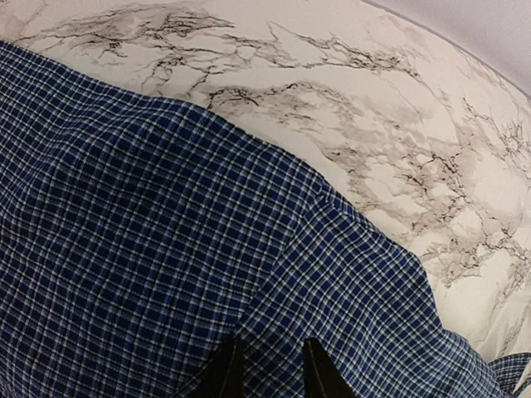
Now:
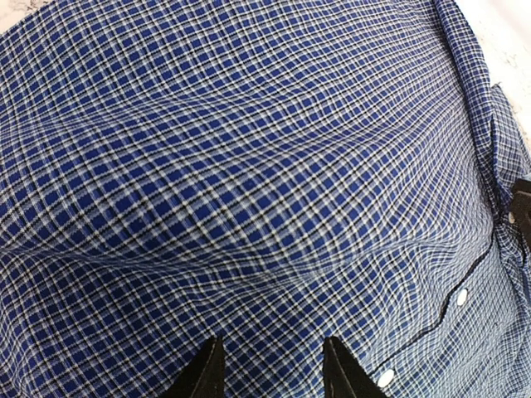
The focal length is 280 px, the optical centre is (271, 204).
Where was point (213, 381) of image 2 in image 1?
on the gripper
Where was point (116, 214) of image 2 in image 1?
moved
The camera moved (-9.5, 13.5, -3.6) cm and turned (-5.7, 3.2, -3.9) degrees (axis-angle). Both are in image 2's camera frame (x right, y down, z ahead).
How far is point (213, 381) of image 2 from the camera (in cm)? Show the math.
In image 1: it moves with the camera, so can't triangulate
Estimated depth ~ 7.6 cm
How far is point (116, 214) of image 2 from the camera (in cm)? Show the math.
In image 1: it moved, so can't triangulate
Estimated depth ~ 7.1 cm
